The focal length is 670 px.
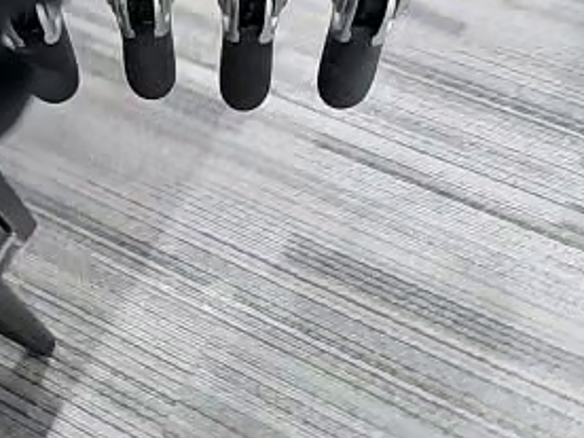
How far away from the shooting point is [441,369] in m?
0.592

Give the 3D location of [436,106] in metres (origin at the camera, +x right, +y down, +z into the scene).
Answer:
(0.145, -0.114, 0.719)

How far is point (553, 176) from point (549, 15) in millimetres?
201

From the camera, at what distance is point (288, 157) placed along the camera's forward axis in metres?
0.680

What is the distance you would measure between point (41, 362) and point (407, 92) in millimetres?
456

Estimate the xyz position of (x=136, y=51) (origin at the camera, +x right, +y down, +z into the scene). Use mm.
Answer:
(-42, -45, 176)

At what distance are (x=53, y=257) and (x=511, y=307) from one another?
16.51 inches

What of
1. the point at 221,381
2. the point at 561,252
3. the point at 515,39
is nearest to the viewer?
the point at 221,381

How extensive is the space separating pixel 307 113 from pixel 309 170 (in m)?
0.069

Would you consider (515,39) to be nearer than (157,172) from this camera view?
No

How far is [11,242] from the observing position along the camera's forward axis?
1.204 feet

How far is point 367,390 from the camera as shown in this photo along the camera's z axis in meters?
0.578

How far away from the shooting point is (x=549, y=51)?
29.83 inches

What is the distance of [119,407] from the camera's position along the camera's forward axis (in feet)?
1.805

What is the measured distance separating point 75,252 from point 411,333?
31.8 cm

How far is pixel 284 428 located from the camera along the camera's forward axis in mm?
556

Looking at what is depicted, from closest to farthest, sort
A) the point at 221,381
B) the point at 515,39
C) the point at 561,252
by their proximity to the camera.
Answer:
the point at 221,381 → the point at 561,252 → the point at 515,39

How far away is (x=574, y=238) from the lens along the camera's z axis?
2.161 feet

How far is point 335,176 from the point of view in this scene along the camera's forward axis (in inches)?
26.51

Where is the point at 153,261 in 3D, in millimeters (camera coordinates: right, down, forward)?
(-131, 40, 616)

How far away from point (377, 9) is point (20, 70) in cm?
9.6

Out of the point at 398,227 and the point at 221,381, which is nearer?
the point at 221,381
